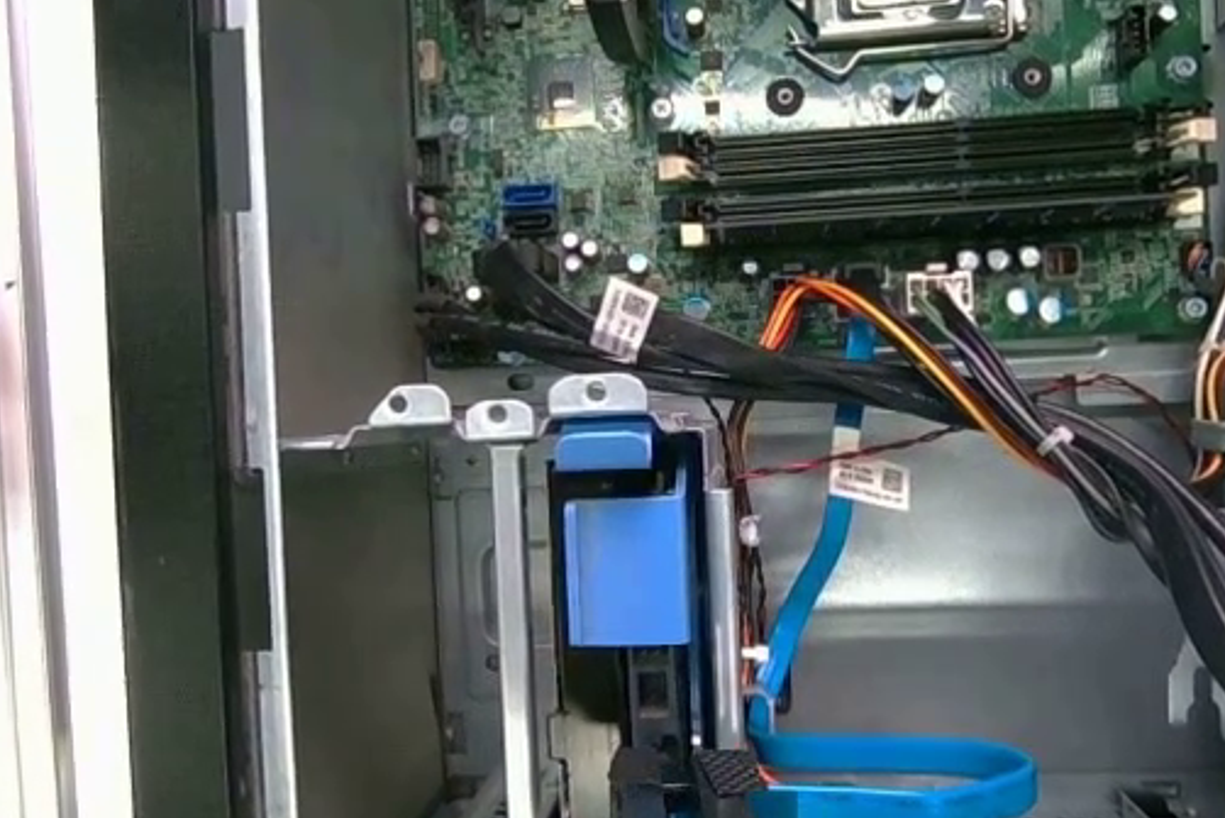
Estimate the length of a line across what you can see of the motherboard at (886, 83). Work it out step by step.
Physical size ≈ 24.6 cm
Opposite edges: (416, 83), (1206, 83)
Size in pixels = 1206 - 416 = 790 px
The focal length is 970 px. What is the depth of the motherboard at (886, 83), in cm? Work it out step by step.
Depth = focal length · physical size / size in pixels = 970 · 24.6 / 790 = 30.2 cm
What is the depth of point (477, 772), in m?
0.33
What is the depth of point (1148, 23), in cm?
28.5
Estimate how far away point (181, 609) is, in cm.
16.3
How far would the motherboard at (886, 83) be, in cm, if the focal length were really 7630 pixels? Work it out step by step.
Depth = focal length · physical size / size in pixels = 7630 · 24.6 / 790 = 237.6 cm
